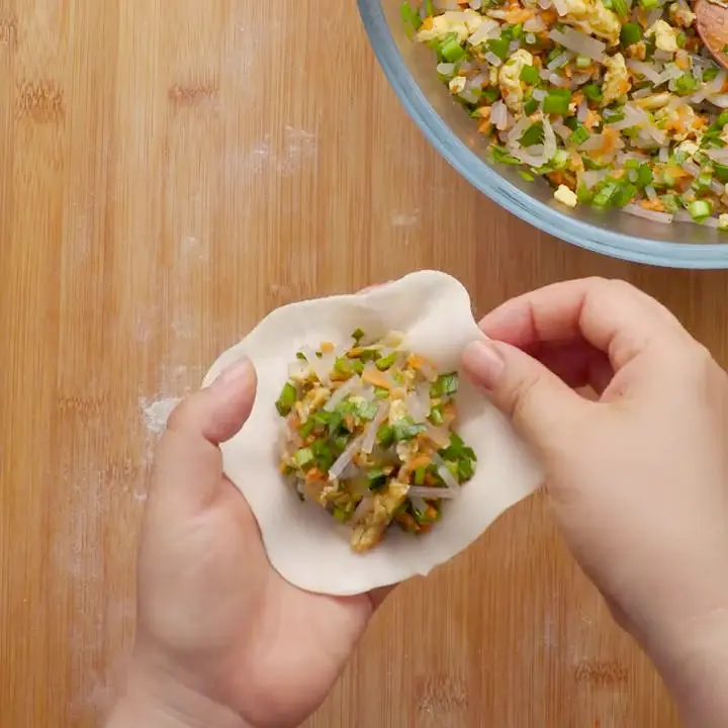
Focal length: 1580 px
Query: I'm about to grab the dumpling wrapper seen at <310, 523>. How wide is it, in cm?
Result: I'd put it at 10.3 centimeters.
